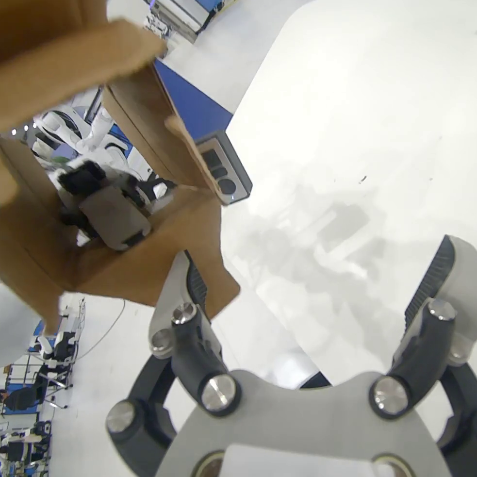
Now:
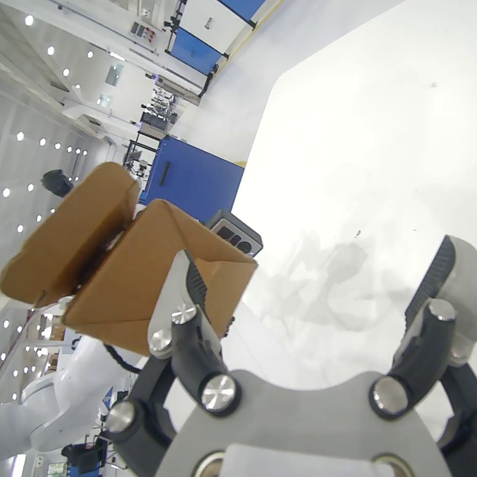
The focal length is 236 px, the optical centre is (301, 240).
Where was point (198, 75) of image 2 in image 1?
[199, 9]
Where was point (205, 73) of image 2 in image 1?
[208, 9]
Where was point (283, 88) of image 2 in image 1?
[300, 21]
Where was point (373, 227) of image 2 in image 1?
[381, 174]
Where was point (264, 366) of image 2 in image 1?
[229, 311]
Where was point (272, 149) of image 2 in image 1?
[276, 86]
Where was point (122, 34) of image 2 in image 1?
out of view
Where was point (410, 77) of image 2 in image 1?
[452, 21]
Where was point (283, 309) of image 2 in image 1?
[261, 255]
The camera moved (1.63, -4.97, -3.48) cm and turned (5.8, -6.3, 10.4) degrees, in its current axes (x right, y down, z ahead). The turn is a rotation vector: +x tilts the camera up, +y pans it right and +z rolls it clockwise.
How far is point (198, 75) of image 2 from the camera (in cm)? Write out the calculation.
Same point in image 1: (199, 9)
Lens distortion: too large to triangulate
Depth ≈ 473.3 cm
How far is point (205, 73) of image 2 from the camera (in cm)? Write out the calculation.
Same point in image 1: (208, 9)
Lens distortion: too large to triangulate
Depth ≈ 469.8 cm
